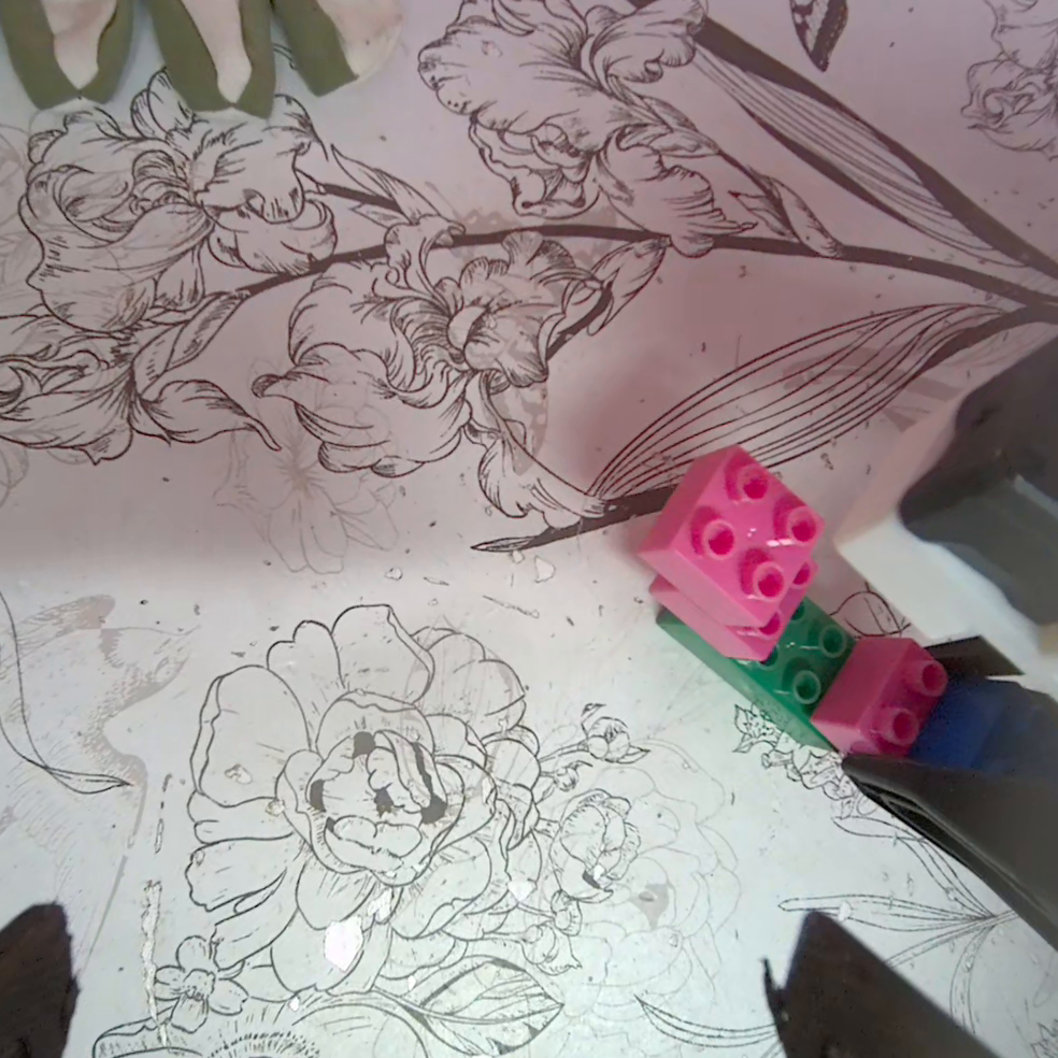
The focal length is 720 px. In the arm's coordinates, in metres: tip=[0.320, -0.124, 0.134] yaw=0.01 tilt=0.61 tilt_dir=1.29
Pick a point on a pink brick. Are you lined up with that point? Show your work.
Pink brick: pixel (880, 699)
Going straight down, the gripper lands at: (350, 775)
Error right in the image: about 0.143 m
Error up in the image: about 0.022 m
Image right, in the arm's axes = (cos(yaw), sin(yaw)) = (cos(0.01), sin(0.01)) = (1.000, 0.010)
Image up, in the arm's axes = (-sin(yaw), cos(yaw)) = (-0.010, 1.000)
Move = error right * image right + error up * image up = 0.143 * (1.000, 0.010) + 0.022 * (-0.010, 1.000) = (0.143, 0.023) m
Goal = tip + move = (0.320, -0.124) + (0.143, 0.023) = (0.463, -0.101) m
Length of the move = sqrt(0.143^2 + 0.023^2) = 0.145 m
Lined up (within 0.02 m)? 0.145 >= 0.02, so no
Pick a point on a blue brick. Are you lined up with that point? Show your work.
Blue brick: pixel (978, 731)
Going straight down, the gripper lands at: (350, 775)
Error right in the image: about 0.153 m
Error up in the image: about 0.015 m
Image right, in the arm's axes = (cos(yaw), sin(yaw)) = (cos(0.01), sin(0.01)) = (1.000, 0.010)
Image up, in the arm's axes = (-sin(yaw), cos(yaw)) = (-0.010, 1.000)
Move = error right * image right + error up * image up = 0.153 * (1.000, 0.010) + 0.015 * (-0.010, 1.000) = (0.153, 0.017) m
Goal = tip + move = (0.320, -0.124) + (0.153, 0.017) = (0.473, -0.107) m
Length of the move = sqrt(0.153^2 + 0.017^2) = 0.154 m
Lined up (within 0.02 m)? 0.154 >= 0.02, so no
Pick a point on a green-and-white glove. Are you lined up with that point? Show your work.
Green-and-white glove: pixel (197, 9)
Going straight down, the gripper lands at: (350, 775)
Error right in the image: about -0.048 m
Error up in the image: about 0.204 m
Image right, in the arm's axes = (cos(yaw), sin(yaw)) = (cos(0.01), sin(0.01)) = (1.000, 0.010)
Image up, in the arm's axes = (-sin(yaw), cos(yaw)) = (-0.010, 1.000)
Move = error right * image right + error up * image up = -0.048 * (1.000, 0.010) + 0.204 * (-0.010, 1.000) = (-0.050, 0.204) m
Goal = tip + move = (0.320, -0.124) + (-0.050, 0.204) = (0.270, 0.080) m
Length of the move = sqrt((-0.050)^2 + 0.204^2) = 0.210 m
Lined up (within 0.02 m)? 0.210 >= 0.02, so no
